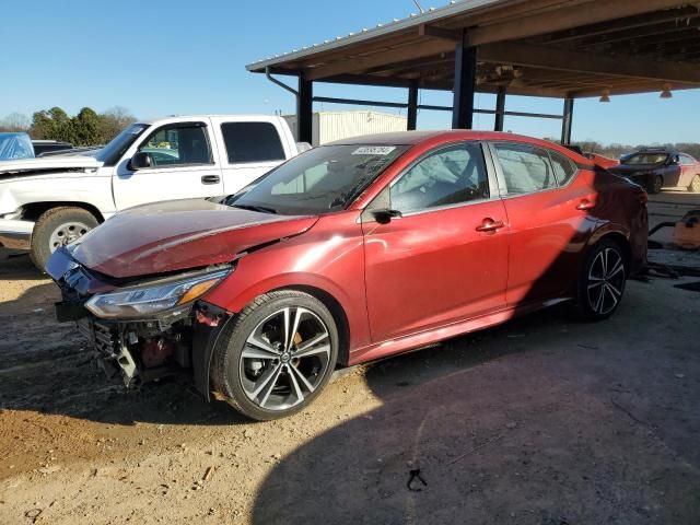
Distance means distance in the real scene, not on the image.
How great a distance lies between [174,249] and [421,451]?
1.72 m

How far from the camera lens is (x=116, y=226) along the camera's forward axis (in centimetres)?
367

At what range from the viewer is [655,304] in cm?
558

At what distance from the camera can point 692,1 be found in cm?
838

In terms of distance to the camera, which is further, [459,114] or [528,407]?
[459,114]

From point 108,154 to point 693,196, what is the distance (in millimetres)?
18828

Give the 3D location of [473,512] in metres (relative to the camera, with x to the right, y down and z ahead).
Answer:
(0.54, 1.11, 2.50)

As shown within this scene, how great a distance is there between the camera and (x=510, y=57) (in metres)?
12.4

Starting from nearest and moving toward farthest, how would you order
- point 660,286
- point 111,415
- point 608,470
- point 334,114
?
point 608,470 < point 111,415 < point 660,286 < point 334,114

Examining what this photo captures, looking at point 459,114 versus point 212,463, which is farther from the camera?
point 459,114

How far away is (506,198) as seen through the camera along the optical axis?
13.9ft

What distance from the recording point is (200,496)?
2670 mm

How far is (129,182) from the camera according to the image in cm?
684

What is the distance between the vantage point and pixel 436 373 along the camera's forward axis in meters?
3.97

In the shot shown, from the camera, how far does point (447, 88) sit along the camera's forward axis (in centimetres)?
1958

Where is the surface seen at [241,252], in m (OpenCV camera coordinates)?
(-0.61, -0.06, 3.15)

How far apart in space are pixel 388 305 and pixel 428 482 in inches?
47.2

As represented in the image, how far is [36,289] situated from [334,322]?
14.5 feet

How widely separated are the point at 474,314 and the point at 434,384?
25.2 inches

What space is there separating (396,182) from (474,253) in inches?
30.3

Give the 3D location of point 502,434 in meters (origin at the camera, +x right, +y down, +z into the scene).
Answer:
(0.85, 0.96, 3.15)

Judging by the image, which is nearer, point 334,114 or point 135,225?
point 135,225

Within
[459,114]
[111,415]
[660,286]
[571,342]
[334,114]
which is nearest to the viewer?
[111,415]
